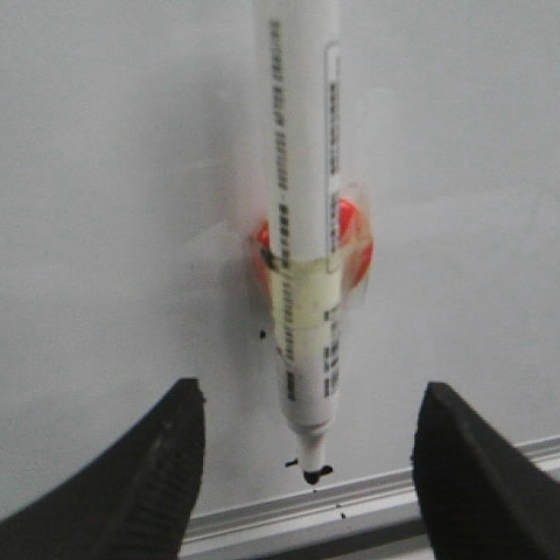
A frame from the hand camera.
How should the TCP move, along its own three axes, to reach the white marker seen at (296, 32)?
0.2 cm left, 7.3 cm up, 1.0 cm forward
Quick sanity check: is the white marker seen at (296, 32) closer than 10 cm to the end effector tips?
yes
